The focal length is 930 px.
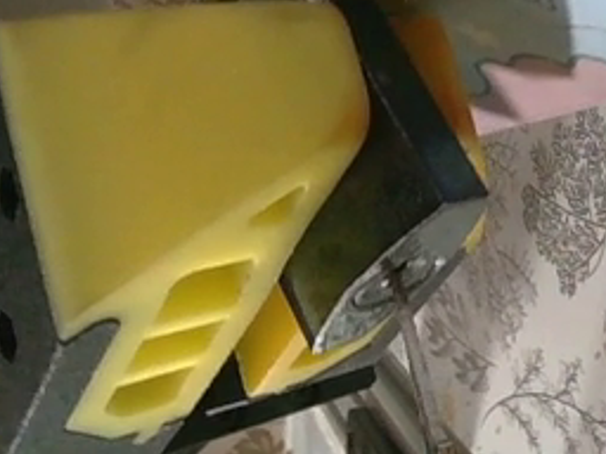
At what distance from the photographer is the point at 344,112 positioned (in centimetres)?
9.3

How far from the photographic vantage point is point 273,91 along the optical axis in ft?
0.31

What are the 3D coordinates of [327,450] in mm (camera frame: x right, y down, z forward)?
(17, 142, 600)

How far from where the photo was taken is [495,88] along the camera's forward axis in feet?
0.40

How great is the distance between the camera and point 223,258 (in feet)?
0.33

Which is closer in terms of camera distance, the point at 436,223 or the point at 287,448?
the point at 436,223

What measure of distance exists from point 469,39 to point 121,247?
0.05 meters

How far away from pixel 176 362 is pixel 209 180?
3.2cm

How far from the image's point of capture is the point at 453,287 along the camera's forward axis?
370mm

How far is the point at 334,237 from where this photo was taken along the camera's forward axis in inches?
4.01

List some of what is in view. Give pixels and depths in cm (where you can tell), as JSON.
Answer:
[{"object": "small dark padlock", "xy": [422, 164], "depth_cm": 9.2}, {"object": "thin metal key", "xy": [422, 388]}]

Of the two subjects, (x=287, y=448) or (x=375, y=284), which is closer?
(x=375, y=284)

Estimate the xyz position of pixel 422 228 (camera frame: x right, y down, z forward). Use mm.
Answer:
(12, 0, 94)

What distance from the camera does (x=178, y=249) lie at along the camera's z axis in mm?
95

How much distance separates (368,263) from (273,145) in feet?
0.05

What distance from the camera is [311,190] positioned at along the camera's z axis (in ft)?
0.32

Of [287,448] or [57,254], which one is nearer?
[57,254]

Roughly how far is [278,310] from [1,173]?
0.127 ft
